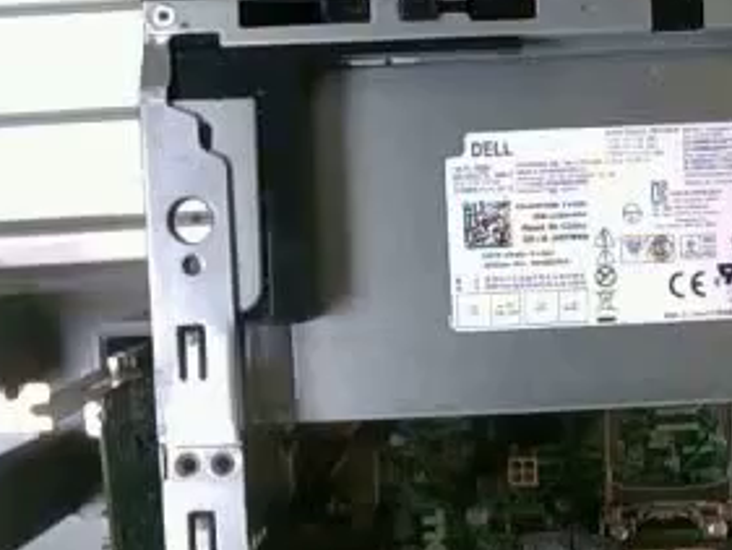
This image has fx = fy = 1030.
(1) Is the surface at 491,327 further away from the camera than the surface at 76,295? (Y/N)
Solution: N.
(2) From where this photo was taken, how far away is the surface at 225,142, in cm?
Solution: 21.3cm.
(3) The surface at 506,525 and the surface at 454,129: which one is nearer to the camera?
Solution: The surface at 454,129.
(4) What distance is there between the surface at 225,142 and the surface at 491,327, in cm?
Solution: 6.8cm.
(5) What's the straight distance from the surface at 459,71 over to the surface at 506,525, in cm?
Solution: 19.8cm.
